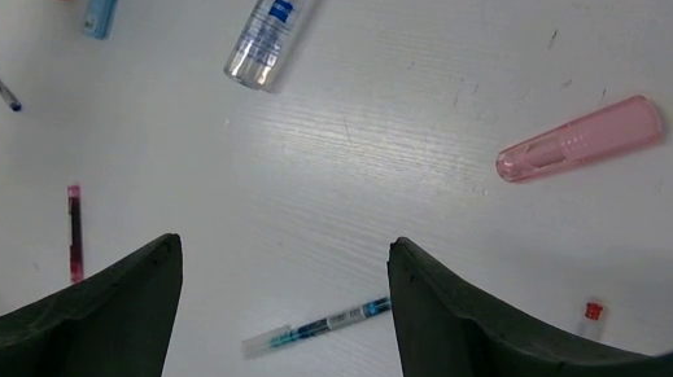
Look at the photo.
- In the real world, how wide is the translucent pink marker near (626, 126) (inches)?
- 0.9 inches.
- Compute the depth of the slim red pen in camera coordinates. I need it in inches.
- 19.9 inches.
- If I'm looking through this camera, how far away is the translucent pink marker near (626, 126) (inches)?
- 10.6 inches.
